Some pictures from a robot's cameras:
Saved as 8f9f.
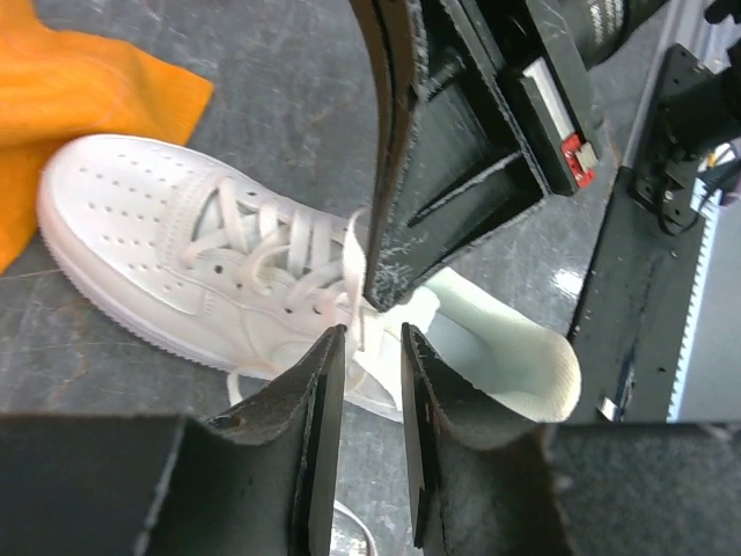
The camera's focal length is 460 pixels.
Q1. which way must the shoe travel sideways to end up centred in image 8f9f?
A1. Right.

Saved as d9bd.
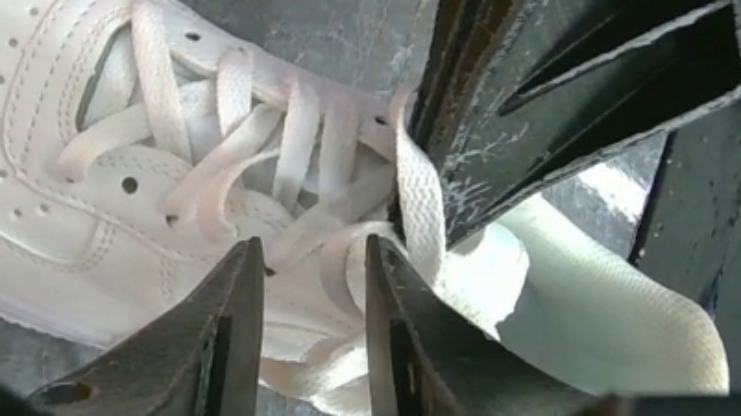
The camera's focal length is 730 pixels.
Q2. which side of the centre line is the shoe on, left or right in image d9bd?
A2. Left.

